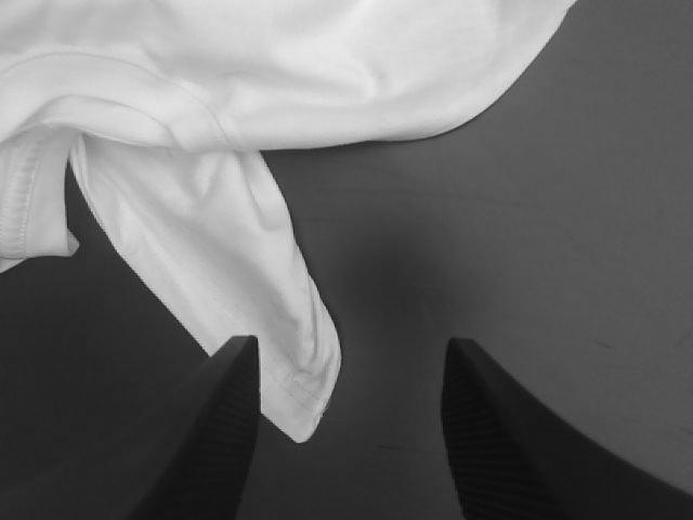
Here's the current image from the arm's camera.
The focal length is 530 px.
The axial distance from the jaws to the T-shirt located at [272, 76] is 15.5 cm.
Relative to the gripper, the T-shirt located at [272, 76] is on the left.
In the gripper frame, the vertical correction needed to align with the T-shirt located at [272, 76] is 5.4 cm up.
